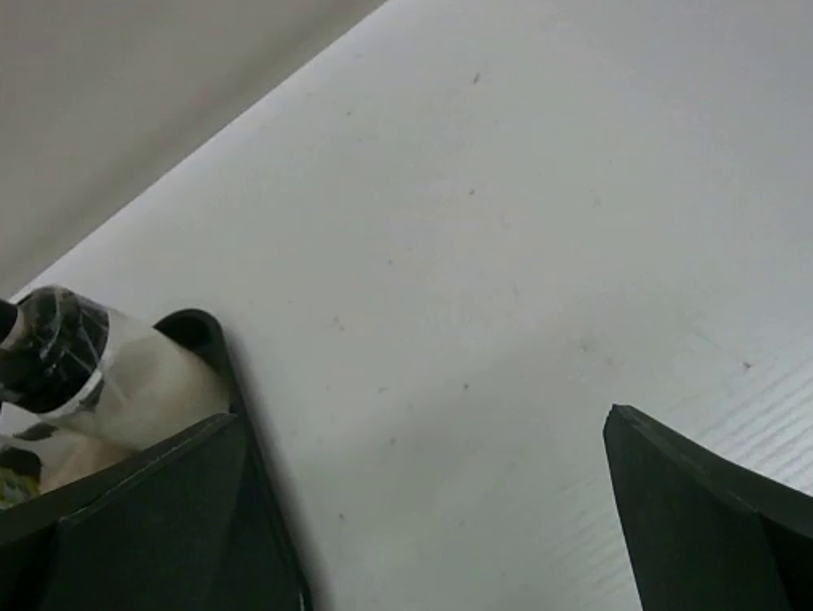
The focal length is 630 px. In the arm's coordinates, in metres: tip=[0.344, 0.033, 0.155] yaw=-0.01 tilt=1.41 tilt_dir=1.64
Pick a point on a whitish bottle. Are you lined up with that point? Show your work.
Whitish bottle: at (79, 362)
Spot straight below the gripper: (587, 537)
Offset right in the image ≈ -0.196 m
Offset up in the image ≈ 0.078 m
Image right, in the arm's axes = (cos(yaw), sin(yaw)) = (cos(-0.01), sin(-0.01)) = (1.000, -0.010)
Image up, in the arm's axes = (-sin(yaw), cos(yaw)) = (0.010, 1.000)
Move = offset right × image right + offset up × image up = -0.196 × (1.000, -0.010) + 0.078 × (0.010, 1.000) = (-0.195, 0.080) m
Goal = tip + move = (0.344, 0.033) + (-0.195, 0.080) = (0.149, 0.113) m
Distance to move = √((-0.195)² + 0.080²) = 0.211 m
Lined up (within 0.02 m)? 0.211 ≥ 0.02, so no
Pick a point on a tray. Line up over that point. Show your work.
Tray: at (290, 592)
Spot straight below the gripper: (587, 537)
Offset right in the image ≈ -0.143 m
Offset up in the image ≈ -0.012 m
Image right, in the arm's axes = (cos(yaw), sin(yaw)) = (cos(-0.01), sin(-0.01)) = (1.000, -0.010)
Image up, in the arm's axes = (-sin(yaw), cos(yaw)) = (0.010, 1.000)
Move = offset right × image right + offset up × image up = -0.143 × (1.000, -0.010) + (-0.012) × (0.010, 1.000) = (-0.143, -0.011) m
Goal = tip + move = (0.344, 0.033) + (-0.143, -0.011) = (0.201, 0.022) m
Distance to move = √((-0.143)² + (-0.011)²) = 0.143 m
Already lined up (within 0.02 m)? 0.143 ≥ 0.02, so no
